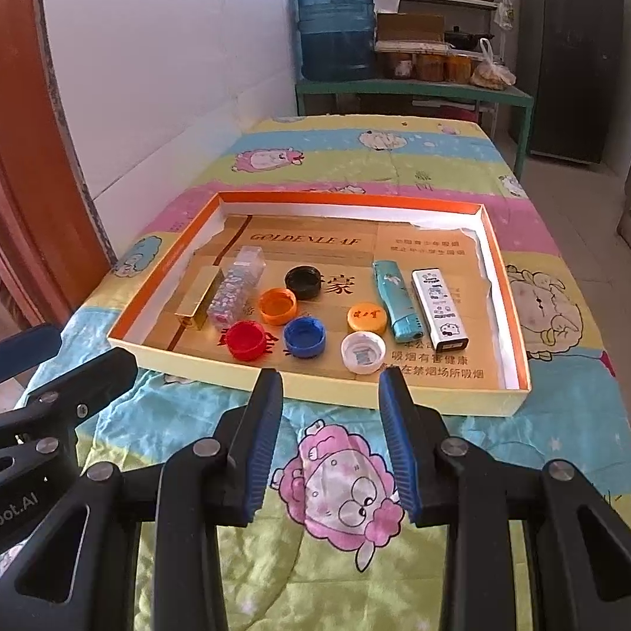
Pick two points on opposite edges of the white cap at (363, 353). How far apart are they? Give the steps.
Physical span ≈ 3.2 cm
Edge pixels: (341, 353), (385, 353)
Span in the image = 385 - 341 = 44 px
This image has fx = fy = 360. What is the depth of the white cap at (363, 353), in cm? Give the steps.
Distance from the camera = focal length · physical span / span in the image = 360 · 3.2 / 44 = 26.2 cm
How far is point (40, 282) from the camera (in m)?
0.293
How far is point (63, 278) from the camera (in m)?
0.303
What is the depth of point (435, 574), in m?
0.142
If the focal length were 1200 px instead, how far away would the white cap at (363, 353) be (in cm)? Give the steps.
Distance from the camera = focal length · physical span / span in the image = 1200 · 3.2 / 44 = 87.3 cm
